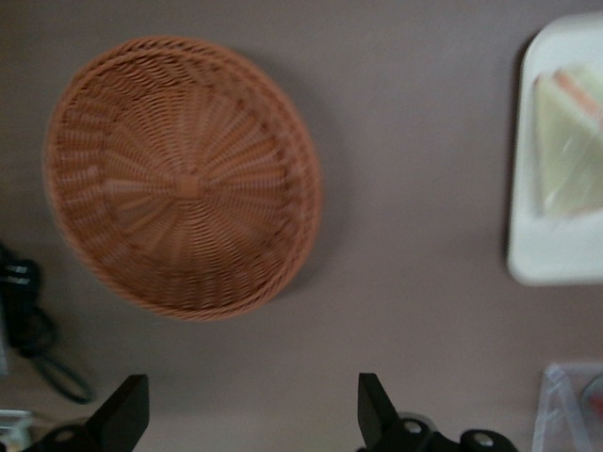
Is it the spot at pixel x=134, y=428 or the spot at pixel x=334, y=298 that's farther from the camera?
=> spot at pixel x=334, y=298
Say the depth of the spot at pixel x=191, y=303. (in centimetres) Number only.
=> 41.3
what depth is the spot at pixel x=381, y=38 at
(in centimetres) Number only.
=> 36.1
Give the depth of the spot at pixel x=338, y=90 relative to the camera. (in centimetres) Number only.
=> 37.9
